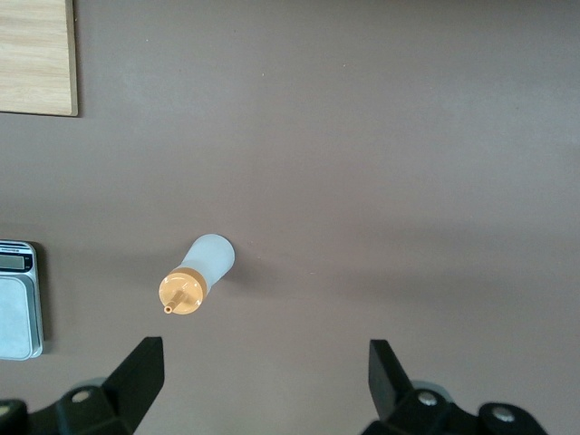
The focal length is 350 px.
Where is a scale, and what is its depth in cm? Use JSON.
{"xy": [21, 319], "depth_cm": 56.1}
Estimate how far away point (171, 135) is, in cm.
53.1
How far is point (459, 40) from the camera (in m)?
0.49
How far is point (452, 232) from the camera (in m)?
0.55
